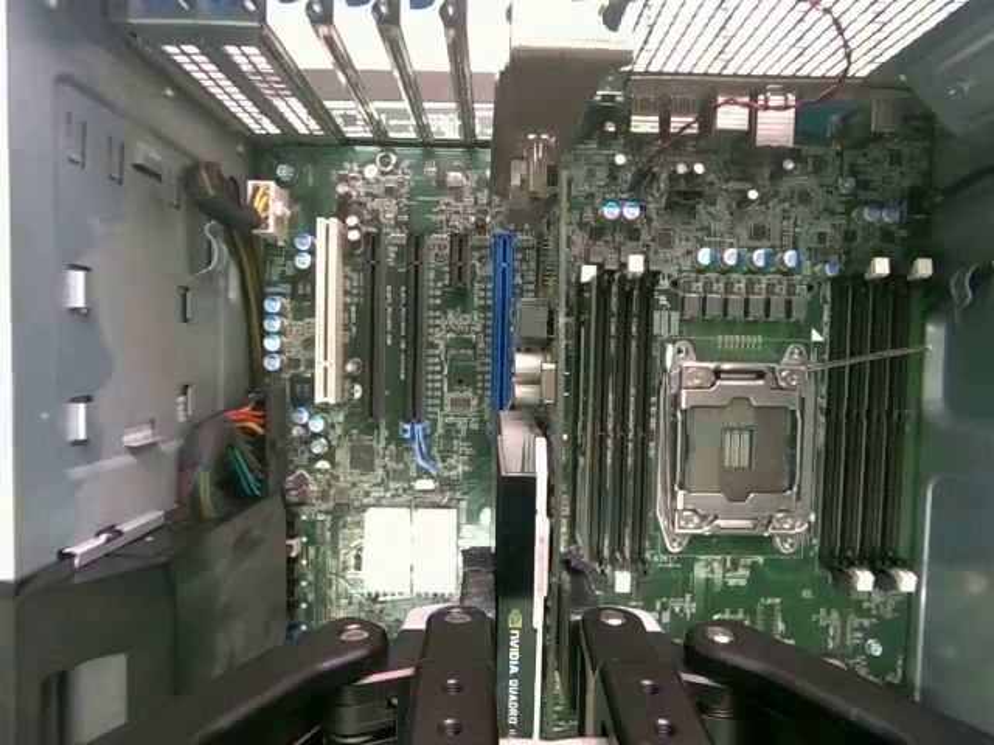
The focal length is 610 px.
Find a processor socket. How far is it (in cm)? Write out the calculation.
Position in the image: (733, 422)
Endpoints: (736, 362), (736, 534)
Apparent span = 534 − 362 = 172 px
Real span ≈ 8.4 cm
Distance from the camera = focal length × real span ÷ apparent span = 610 × 8.4 ÷ 172 = 29.8 cm
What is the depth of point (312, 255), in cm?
29.2
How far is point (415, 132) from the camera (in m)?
0.280
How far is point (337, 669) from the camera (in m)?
0.091
